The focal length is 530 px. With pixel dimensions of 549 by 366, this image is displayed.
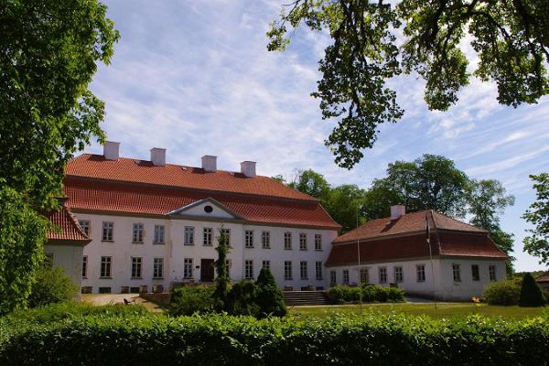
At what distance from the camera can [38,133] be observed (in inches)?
420

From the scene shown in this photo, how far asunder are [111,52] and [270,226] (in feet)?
104

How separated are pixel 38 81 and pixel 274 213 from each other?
33.9m

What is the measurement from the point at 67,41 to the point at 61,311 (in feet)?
21.6

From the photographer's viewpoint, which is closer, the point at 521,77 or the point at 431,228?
the point at 521,77

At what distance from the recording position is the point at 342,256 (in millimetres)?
44406

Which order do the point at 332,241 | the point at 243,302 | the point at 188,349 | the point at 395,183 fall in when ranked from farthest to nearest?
the point at 395,183, the point at 332,241, the point at 243,302, the point at 188,349

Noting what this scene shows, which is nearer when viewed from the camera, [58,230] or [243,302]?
[58,230]

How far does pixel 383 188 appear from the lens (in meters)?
62.5

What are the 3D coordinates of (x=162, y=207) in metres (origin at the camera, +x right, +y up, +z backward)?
(-8.25, -1.78, -38.75)

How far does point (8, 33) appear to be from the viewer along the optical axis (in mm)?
10305

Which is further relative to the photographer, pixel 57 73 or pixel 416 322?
pixel 57 73

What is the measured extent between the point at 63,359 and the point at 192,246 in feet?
99.4

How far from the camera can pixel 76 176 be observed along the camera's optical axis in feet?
117

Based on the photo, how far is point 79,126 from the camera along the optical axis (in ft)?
41.6

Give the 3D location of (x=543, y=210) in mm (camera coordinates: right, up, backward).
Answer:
(15695, -1631, -30766)

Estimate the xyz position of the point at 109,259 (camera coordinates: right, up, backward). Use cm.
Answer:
(-1131, -523, -3606)

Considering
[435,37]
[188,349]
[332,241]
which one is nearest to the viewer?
[188,349]

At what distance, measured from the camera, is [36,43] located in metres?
10.9

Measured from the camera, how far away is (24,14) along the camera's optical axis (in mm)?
10359

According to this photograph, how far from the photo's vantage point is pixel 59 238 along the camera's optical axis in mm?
23922

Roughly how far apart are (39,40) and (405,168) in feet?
180

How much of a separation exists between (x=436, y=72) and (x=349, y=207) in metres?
49.9
